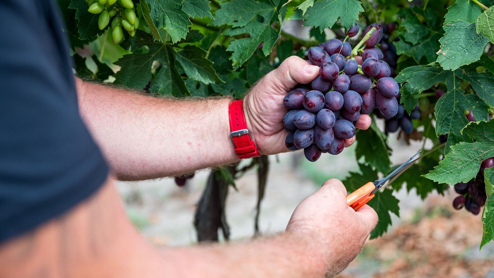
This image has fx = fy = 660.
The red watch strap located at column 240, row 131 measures 22 mm across.
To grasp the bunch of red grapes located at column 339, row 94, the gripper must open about 109 mm.
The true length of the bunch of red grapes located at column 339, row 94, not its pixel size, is 158 mm.
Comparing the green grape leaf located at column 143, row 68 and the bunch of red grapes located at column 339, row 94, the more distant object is the green grape leaf.
